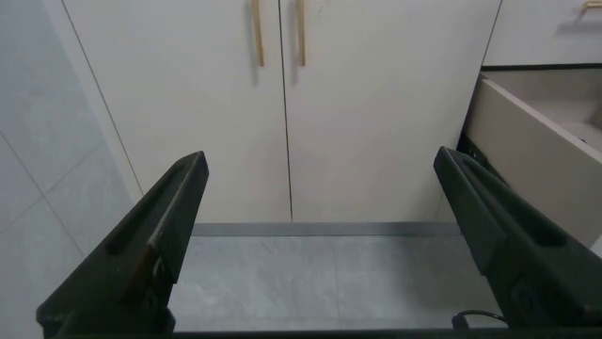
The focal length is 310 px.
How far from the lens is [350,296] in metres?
0.841

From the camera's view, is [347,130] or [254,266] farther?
[254,266]

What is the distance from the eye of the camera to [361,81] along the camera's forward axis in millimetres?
646

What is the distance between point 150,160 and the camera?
0.753 m

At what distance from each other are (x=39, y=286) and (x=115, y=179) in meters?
0.285

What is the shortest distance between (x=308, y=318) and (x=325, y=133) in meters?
0.480

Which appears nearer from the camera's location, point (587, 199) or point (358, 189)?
point (587, 199)

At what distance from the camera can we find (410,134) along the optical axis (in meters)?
0.722

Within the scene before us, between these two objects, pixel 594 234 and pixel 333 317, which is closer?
pixel 594 234

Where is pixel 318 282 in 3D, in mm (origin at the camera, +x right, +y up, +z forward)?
(55, -310, 872)

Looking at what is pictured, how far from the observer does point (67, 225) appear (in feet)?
1.958

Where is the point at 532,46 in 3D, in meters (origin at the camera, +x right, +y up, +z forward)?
(0.472, 0.256, 0.611)

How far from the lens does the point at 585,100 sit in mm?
694

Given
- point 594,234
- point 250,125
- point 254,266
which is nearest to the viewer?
point 594,234

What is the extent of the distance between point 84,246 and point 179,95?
0.376m

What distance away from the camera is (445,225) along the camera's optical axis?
0.950 metres

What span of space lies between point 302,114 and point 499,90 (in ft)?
1.325

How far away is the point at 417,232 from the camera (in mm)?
977

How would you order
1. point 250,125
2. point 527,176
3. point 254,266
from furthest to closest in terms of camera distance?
1. point 254,266
2. point 250,125
3. point 527,176

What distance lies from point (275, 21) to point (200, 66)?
17.6 centimetres

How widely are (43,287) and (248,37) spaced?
1.930 ft

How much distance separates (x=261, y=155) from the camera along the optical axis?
29.82 inches

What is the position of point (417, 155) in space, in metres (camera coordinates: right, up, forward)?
(0.292, 0.044, 0.757)
